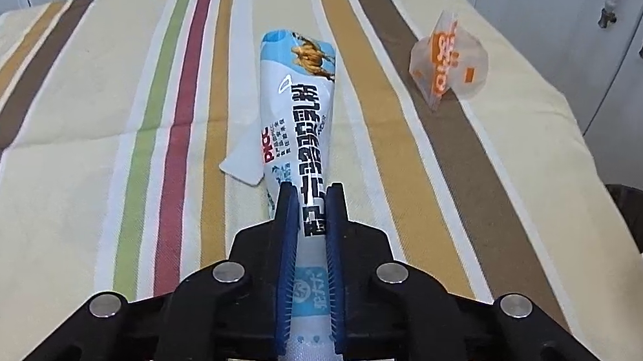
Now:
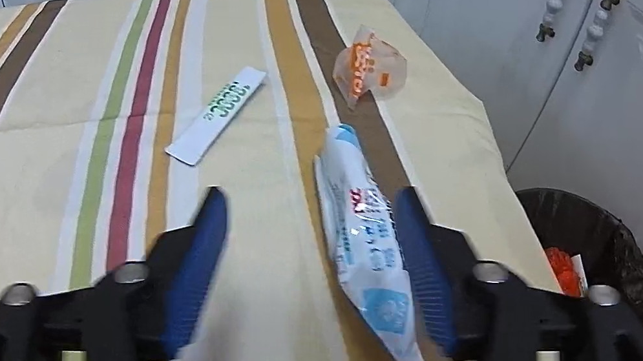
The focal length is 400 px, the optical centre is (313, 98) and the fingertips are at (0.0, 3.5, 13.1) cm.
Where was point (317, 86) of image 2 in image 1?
[391, 84]
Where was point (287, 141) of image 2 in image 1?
[364, 152]
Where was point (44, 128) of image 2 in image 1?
[72, 141]
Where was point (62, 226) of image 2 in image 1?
[96, 262]
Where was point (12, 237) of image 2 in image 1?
[35, 274]
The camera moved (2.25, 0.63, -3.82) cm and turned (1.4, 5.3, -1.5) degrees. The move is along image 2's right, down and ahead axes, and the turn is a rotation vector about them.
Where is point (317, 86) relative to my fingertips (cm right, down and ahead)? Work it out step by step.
Same point in image 1: (391, 84)
Lens distortion: small
Without the rotation = (391, 84) rotated by (-1.4, -5.3, 1.5) degrees = (353, 95)
Parallax in x = 353 − 317 = 36 px
Pixels from centre = 353 − 313 = 40 px
Depth = (focal length × move right − pixels from centre × move ahead) / parallax = (400 × 2.25 − 40 × (-3.82)) / 36 = (900 − (-152.8)) / 36 = 1052.8 / 36 = 29.2 cm
Right of the camera = (x − centre x) × depth / focal length = (317 − 313) × 29.2 / 400 = 0.3 cm
Down from the camera = (y − centre y) × depth / focal length = (86 − 98) × 29.2 / 400 = -0.9 cm
Offset = (right, down, depth) − fingertips = (0.3, -0.9, 29.2) − (0.0, 3.5, 13.1) = (0.3, -4.4, 16.1) cm
Would closing now pinch that exact spot? no
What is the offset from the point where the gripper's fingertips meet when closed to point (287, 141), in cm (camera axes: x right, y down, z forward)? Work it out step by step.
Same point in image 1: (364, 152)
Lens distortion: small
Without the rotation = (364, 152) rotated by (-1.4, -5.3, 1.5) degrees = (325, 162)
Parallax in x = 325 − 287 = 38 px
Pixels from centre = 325 − 313 = 12 px
Depth = (focal length × move right − pixels from centre × move ahead) / parallax = (400 × 2.25 − 12 × (-3.82)) / 38 = (900 − (-45.84)) / 38 = 945.84 / 38 = 24.9 cm
Right of the camera = (x − centre x) × depth / focal length = (287 − 313) × 24.9 / 400 = -1.6 cm
Down from the camera = (y − centre y) × depth / focal length = (141 − 98) × 24.9 / 400 = 2.7 cm
Offset = (right, down, depth) − fingertips = (-1.6, 2.7, 24.9) − (0.0, 3.5, 13.1) = (-1.6, -0.8, 11.8) cm
Would closing now pinch that exact spot? no
